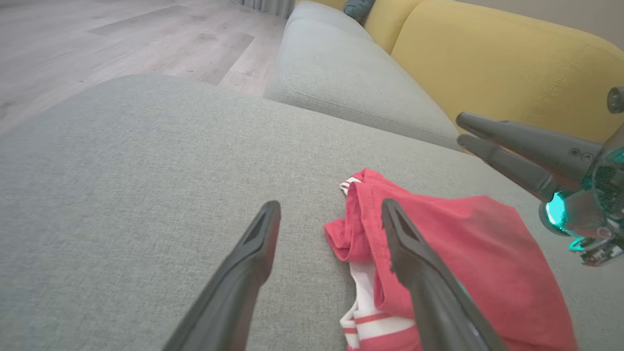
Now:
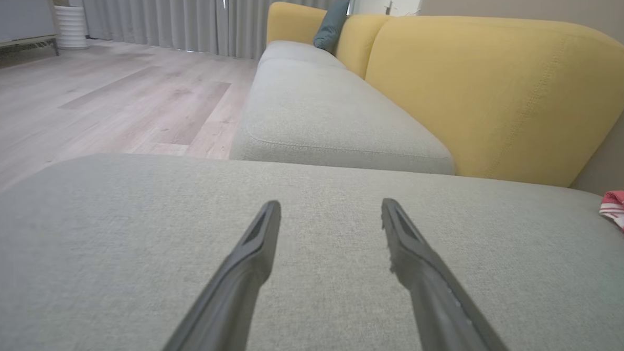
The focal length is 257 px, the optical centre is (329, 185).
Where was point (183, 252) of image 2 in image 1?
[255, 152]
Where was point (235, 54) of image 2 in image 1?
[260, 8]
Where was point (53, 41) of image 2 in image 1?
out of view
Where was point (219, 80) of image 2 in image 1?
[244, 31]
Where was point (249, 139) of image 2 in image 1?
[285, 88]
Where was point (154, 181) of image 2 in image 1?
[221, 102]
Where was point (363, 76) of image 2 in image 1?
[389, 51]
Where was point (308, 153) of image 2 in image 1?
[335, 111]
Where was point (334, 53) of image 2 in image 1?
[363, 24]
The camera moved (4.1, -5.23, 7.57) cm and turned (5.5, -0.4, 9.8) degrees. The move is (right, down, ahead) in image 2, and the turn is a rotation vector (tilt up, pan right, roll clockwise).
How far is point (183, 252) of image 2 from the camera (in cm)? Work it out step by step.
Same point in image 1: (255, 152)
Lens distortion: small
Corrected for the turn = (255, 152) rotated by (-5.5, 0.4, -9.8) degrees = (255, 190)
Parallax in x = 255 - 183 = 72 px
Pixels from centre = 255 - 329 = -74 px
Depth = (focal length × move right - pixels from centre × move ahead) / parallax = (257 × 4.1 - (-74) × 7.57) / 72 = (1053.7 - (-560.18)) / 72 = 1613.88 / 72 = 22.4 cm
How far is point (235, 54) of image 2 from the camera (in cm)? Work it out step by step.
Same point in image 1: (260, 8)
Lens distortion: small
Corrected for the turn = (260, 8) rotated by (-5.5, 0.4, -9.8) degrees = (240, 55)
Parallax in x = 240 - 235 = 5 px, too small to triangulate
Estimated depth ≈ 331.1 cm
